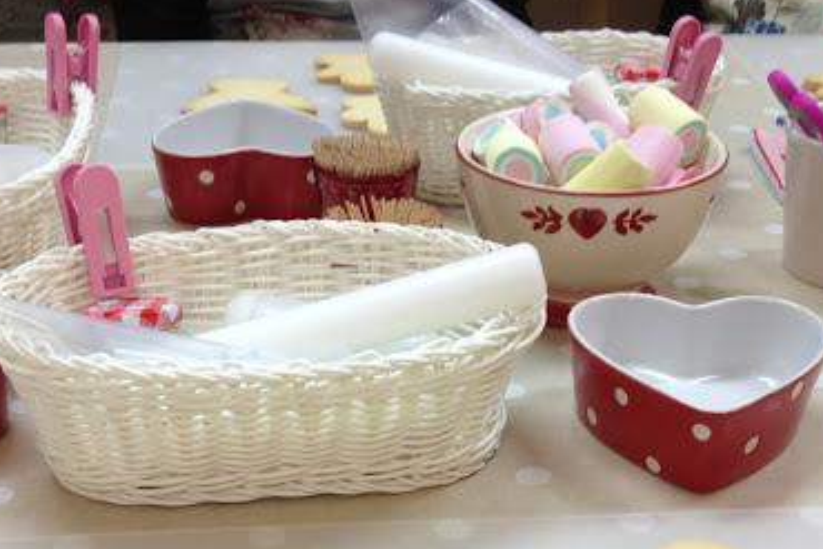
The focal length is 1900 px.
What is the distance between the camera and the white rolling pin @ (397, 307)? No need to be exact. 776 mm
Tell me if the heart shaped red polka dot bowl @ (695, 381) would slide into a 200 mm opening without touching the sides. yes
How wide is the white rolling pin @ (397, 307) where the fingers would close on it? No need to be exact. 24 mm
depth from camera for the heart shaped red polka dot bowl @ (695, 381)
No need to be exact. 853 mm
